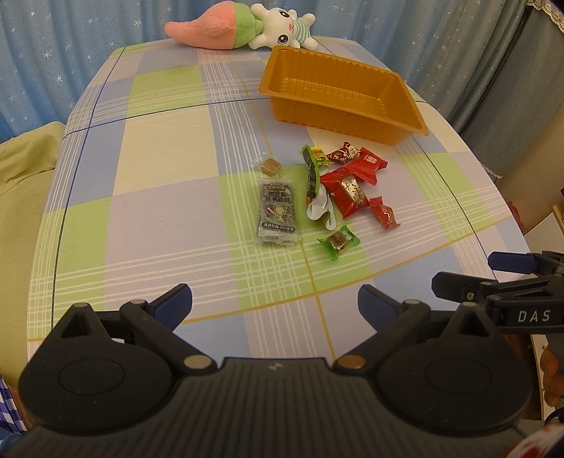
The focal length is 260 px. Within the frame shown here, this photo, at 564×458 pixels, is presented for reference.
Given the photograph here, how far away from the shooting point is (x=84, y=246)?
0.256 m

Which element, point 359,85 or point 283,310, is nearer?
point 283,310

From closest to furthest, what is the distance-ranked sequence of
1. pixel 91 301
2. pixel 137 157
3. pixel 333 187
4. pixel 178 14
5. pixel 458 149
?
1. pixel 91 301
2. pixel 333 187
3. pixel 137 157
4. pixel 458 149
5. pixel 178 14

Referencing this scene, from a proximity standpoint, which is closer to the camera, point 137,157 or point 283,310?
point 283,310

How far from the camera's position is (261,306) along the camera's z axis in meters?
0.252

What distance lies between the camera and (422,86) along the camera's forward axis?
1.115m

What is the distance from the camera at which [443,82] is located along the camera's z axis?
1.045m

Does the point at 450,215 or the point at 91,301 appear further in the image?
the point at 450,215

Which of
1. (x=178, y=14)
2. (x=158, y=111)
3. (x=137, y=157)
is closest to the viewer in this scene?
(x=137, y=157)

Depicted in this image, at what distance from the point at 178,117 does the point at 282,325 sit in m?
0.355

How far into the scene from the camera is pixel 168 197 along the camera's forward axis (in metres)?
0.307

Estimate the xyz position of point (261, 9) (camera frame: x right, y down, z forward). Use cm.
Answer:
(-3.6, -52.6, 48.6)

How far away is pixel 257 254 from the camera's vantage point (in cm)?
28.2

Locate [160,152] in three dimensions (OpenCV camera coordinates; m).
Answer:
(-0.167, -0.103, 0.345)

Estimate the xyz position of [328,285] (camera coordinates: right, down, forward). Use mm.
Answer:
(57, 66, 272)

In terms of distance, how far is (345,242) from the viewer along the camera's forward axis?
28.5 centimetres

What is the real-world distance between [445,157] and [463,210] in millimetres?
129

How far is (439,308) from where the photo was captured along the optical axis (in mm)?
267

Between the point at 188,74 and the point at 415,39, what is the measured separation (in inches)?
35.62

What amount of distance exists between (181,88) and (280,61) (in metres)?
0.199

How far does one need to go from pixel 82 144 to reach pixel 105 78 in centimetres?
25.0

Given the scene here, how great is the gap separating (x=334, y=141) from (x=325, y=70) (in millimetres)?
194

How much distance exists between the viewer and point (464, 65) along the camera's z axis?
35.30 inches
